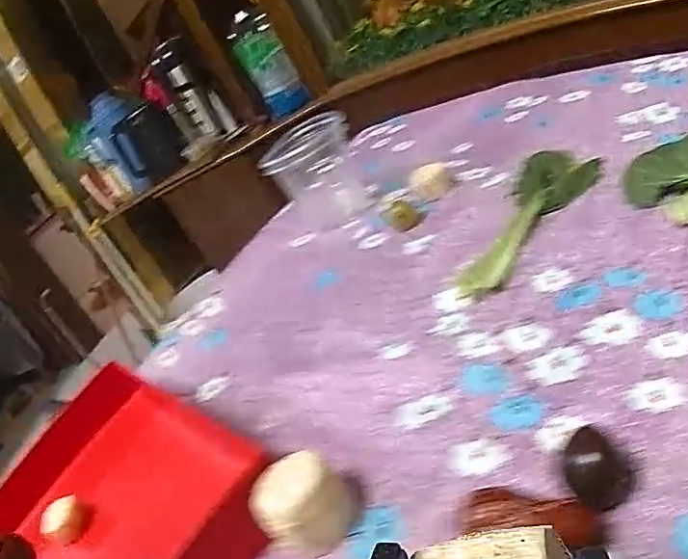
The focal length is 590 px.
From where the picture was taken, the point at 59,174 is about 2138 millimeters away.
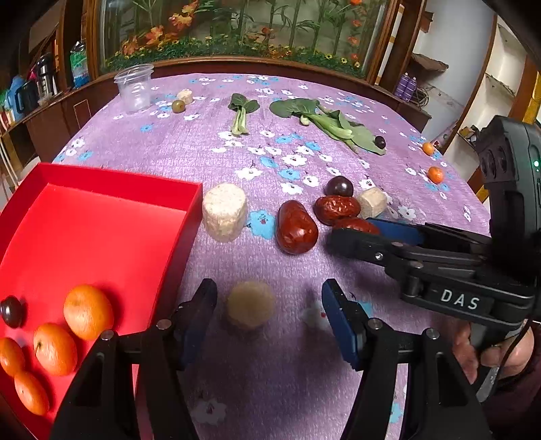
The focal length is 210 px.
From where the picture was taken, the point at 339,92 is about 521 millimeters away.
